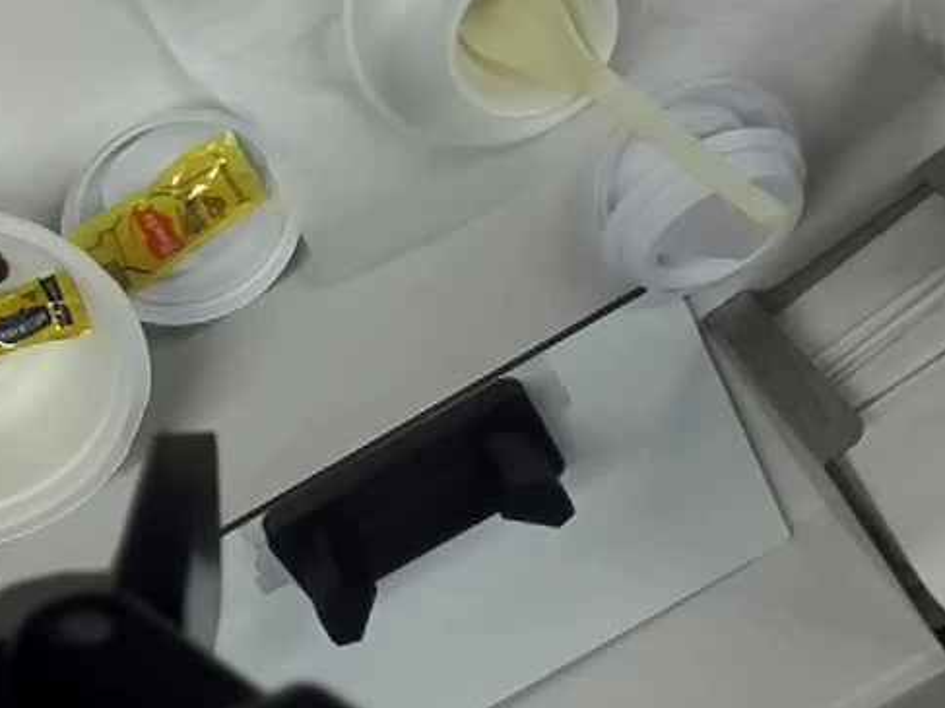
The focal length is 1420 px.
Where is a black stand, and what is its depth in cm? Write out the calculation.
Pixel: (414, 499)
Edge pixels: (294, 582), (551, 434)
Apparent span = √((551 - 294)² + (582 - 434)²) = 297 px
Real span ≈ 13.1 cm
Depth = focal length · real span / apparent span = 1420 · 13.1 / 297 = 62.6 cm
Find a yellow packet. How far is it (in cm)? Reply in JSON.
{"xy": [6, 326], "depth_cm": 53.8}
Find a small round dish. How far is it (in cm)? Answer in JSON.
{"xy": [224, 264], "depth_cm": 56.2}
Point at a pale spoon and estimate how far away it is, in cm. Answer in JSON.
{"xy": [682, 154], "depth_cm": 51.1}
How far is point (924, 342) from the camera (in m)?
0.570
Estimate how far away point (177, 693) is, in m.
0.107
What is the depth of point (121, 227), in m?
0.534
